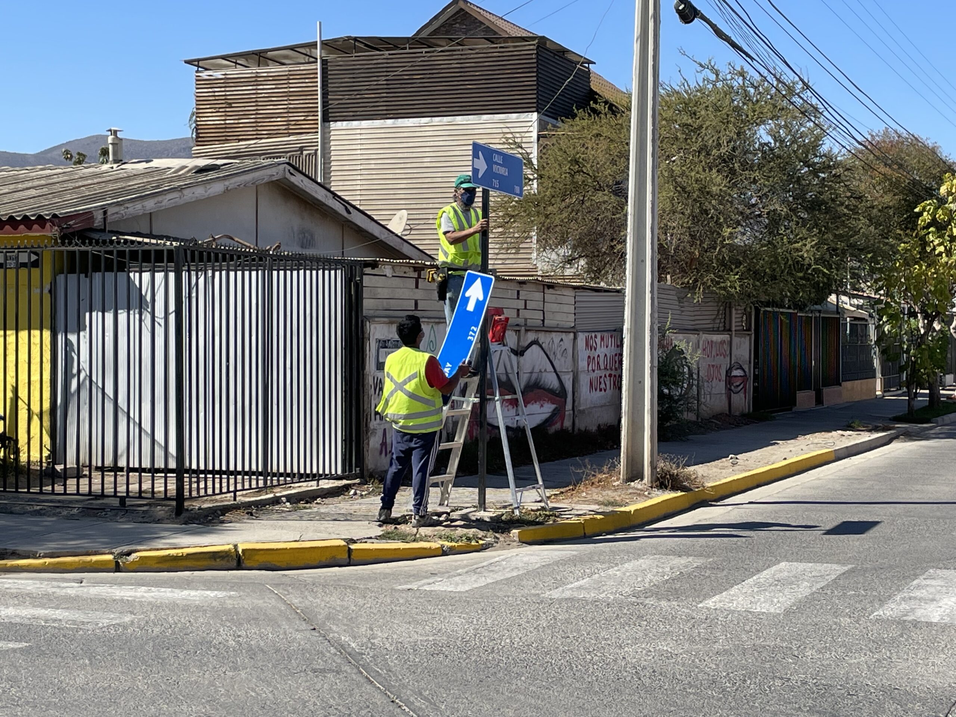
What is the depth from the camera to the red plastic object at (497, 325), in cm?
989.1
